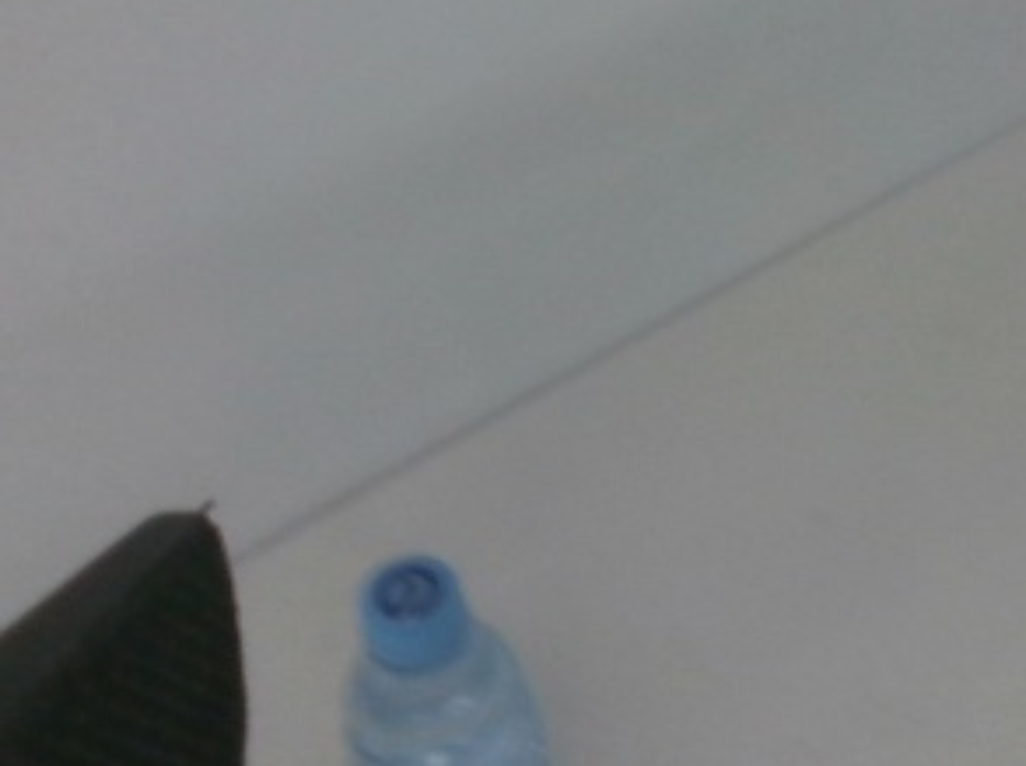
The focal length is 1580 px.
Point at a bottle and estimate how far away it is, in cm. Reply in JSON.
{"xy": [439, 708], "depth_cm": 48.5}
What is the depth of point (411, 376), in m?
0.713
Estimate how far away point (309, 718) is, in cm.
64.8
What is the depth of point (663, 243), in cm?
76.7
